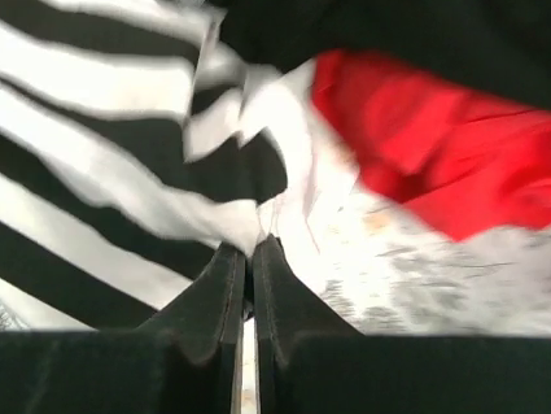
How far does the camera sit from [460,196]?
0.847ft

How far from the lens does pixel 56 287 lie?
0.21 meters

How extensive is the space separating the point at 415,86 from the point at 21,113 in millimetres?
171

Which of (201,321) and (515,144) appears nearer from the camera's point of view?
(201,321)

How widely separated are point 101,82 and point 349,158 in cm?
15.4

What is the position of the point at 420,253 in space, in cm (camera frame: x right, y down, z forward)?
(8.8, 2.8, 31.5)

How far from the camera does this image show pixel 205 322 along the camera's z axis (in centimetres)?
8.2

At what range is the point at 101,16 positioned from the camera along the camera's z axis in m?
0.19

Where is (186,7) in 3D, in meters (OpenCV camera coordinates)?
(-0.047, -0.106, 0.262)

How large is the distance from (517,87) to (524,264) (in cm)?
15.6

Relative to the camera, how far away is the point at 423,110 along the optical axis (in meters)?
0.24

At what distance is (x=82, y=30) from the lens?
0.19m

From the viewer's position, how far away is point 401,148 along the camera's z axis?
0.24 meters

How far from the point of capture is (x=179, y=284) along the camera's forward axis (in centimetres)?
23.8

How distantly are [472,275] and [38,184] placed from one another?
255mm

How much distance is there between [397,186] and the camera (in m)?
0.29

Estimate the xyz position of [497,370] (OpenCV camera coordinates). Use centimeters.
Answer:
(1.4, 1.0, 3.3)

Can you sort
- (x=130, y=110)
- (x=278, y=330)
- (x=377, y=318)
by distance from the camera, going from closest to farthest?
(x=278, y=330) → (x=130, y=110) → (x=377, y=318)

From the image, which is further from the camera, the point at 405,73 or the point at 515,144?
the point at 515,144

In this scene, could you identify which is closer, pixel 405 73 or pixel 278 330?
pixel 278 330

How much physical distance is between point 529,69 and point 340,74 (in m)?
0.10

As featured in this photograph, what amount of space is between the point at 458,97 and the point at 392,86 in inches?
1.23

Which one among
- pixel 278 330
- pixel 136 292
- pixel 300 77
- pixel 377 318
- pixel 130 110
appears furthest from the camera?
pixel 377 318
